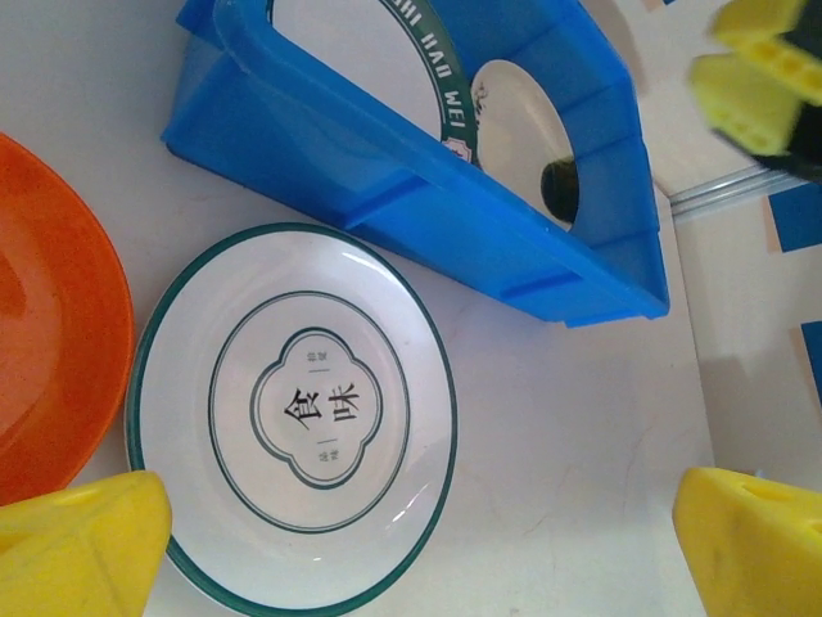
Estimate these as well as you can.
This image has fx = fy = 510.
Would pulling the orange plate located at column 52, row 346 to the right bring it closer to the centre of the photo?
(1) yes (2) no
(1)
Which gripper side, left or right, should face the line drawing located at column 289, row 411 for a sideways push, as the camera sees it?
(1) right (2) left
(2)
